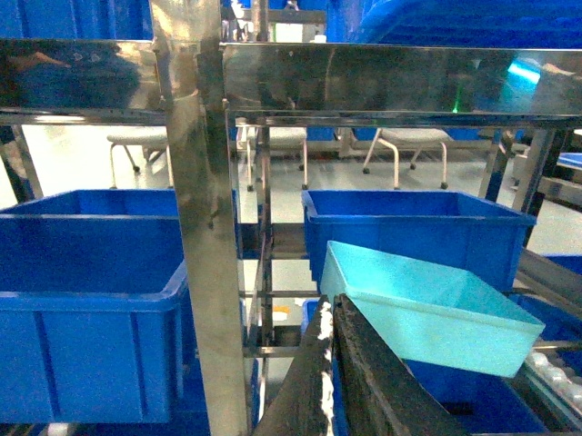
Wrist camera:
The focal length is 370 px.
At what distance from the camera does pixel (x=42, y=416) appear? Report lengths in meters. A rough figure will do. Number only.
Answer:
0.42
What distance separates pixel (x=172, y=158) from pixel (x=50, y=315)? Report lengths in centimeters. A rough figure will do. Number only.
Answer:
27
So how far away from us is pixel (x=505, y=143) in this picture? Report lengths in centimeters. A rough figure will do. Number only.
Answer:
100
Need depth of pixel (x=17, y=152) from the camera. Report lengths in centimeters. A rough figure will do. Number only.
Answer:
93
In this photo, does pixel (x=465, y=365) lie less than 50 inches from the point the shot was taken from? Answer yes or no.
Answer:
Yes
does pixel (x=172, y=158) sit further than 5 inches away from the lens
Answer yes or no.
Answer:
Yes
